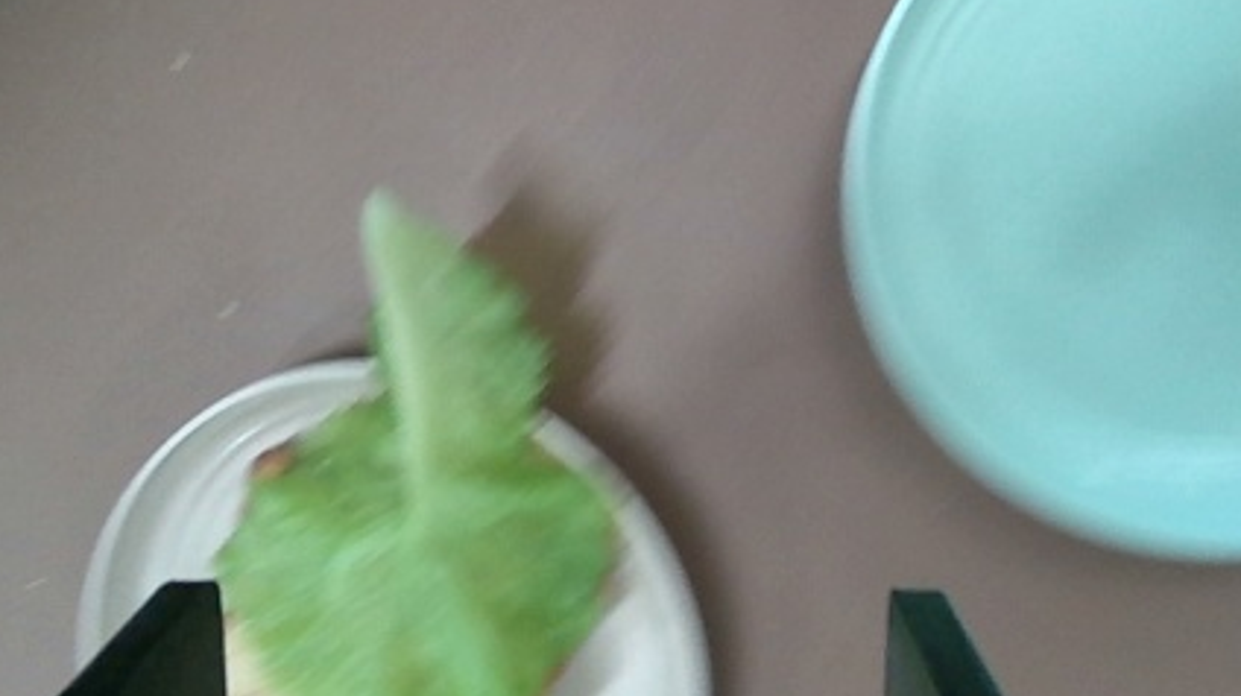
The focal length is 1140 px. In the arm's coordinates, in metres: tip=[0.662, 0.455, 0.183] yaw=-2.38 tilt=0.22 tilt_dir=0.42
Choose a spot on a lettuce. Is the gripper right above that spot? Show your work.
Lettuce: at (417, 565)
Going straight down, the gripper lands at: (726, 371)
Gap right in the picture ≈ -0.083 m
Gap up in the picture ≈ -0.049 m
Picture right, in the arm's axes = (cos(yaw), sin(yaw)) = (cos(-2.38), sin(-2.38)) = (-0.724, -0.690)
Picture up, in the arm's axes = (-sin(yaw), cos(yaw)) = (0.690, -0.724)
Move = gap right * picture right + gap up * picture up = -0.083 * (-0.724, -0.690) + (-0.049) * (0.690, -0.724) = (0.026, 0.093) m
Goal = tip + move = (0.662, 0.455) + (0.026, 0.093) = (0.688, 0.548) m
Distance to move = sqrt(0.026^2 + 0.093^2) = 0.097 m
Lined up (within 0.02 m)? 0.097 >= 0.02, so no
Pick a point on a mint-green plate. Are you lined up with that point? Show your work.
Mint-green plate: at (1210, 147)
Going straight down, the gripper lands at: (726, 371)
Gap right in the picture ≈ 0.136 m
Gap up in the picture ≈ 0.066 m
Picture right, in the arm's axes = (cos(yaw), sin(yaw)) = (cos(-2.38), sin(-2.38)) = (-0.724, -0.690)
Picture up, in the arm's axes = (-sin(yaw), cos(yaw)) = (0.690, -0.724)
Move = gap right * picture right + gap up * picture up = 0.136 * (-0.724, -0.690) + 0.066 * (0.690, -0.724) = (-0.053, -0.142) m
Goal = tip + move = (0.662, 0.455) + (-0.053, -0.142) = (0.609, 0.313) m
Distance to move = sqrt((-0.053)^2 + (-0.142)^2) = 0.152 m
Lined up (within 0.02 m)? 0.152 >= 0.02, so no
